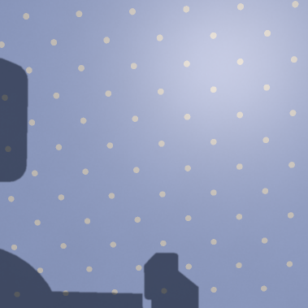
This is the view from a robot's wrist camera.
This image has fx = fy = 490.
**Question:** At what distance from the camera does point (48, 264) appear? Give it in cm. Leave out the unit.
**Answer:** 19.2

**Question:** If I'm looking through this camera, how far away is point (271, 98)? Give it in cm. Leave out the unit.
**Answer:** 19.2

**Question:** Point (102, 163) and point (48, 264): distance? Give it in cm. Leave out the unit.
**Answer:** 4.6

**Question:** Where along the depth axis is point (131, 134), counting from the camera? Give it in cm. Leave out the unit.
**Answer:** 18.9

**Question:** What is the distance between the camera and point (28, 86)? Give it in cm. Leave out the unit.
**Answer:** 18.3

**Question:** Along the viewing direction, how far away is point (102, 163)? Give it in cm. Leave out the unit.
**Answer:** 18.9

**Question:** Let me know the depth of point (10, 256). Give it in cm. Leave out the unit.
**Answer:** 19.0

